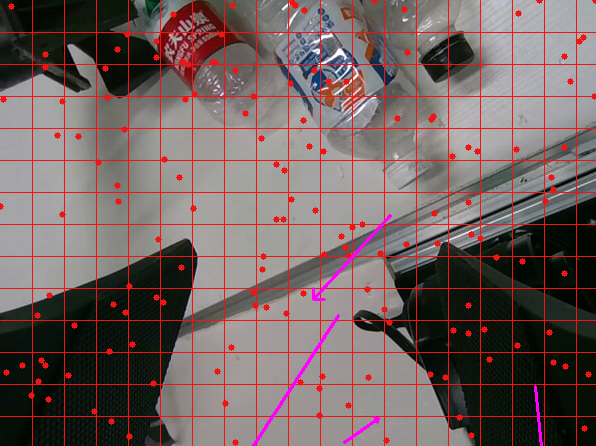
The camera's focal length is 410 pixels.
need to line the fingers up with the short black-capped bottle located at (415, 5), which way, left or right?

right

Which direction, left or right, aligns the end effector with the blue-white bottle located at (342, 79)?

right

